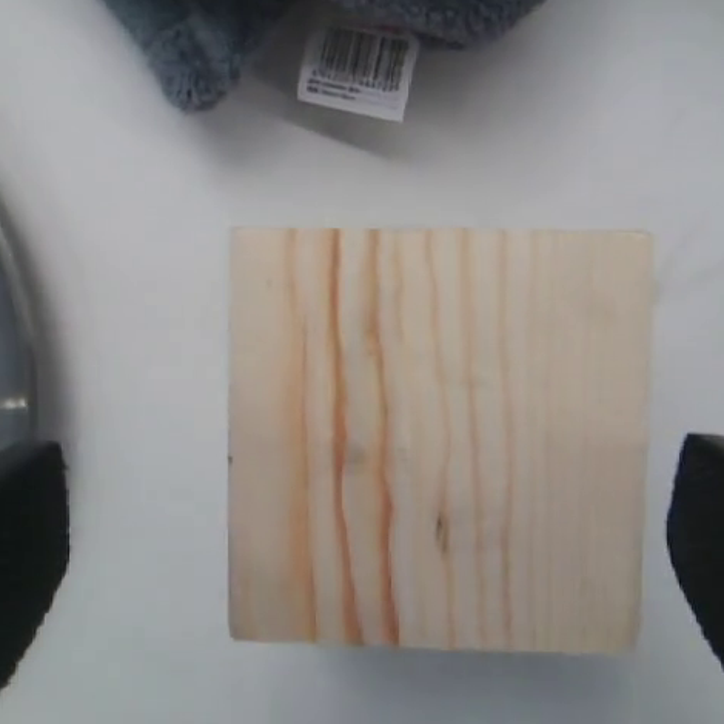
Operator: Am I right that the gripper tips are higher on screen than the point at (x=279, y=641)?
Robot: Yes
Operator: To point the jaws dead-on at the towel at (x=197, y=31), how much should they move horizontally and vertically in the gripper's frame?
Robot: 4.3 centimetres to the left; 7.2 centimetres up
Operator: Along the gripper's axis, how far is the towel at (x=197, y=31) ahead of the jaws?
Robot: Approximately 10.4 centimetres
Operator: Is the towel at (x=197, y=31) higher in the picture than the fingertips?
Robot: Yes
